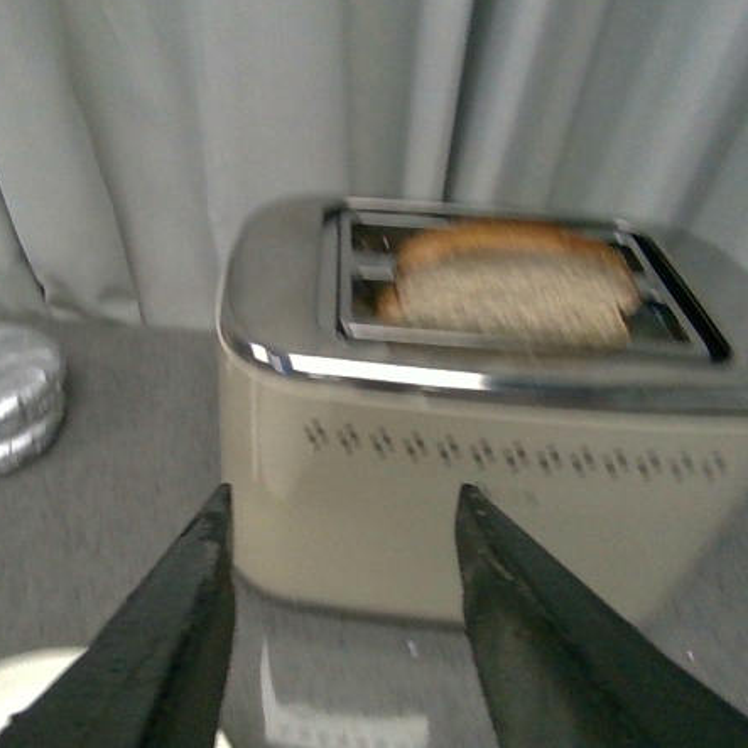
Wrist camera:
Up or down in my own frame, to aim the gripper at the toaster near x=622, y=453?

down

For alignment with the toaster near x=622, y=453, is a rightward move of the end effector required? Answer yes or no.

yes

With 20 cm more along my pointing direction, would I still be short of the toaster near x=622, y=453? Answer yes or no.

no

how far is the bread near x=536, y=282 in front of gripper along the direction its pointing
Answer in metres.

0.179 m

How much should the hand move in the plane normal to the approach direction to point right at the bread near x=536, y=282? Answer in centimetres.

right: 9.9 cm, down: 4.5 cm

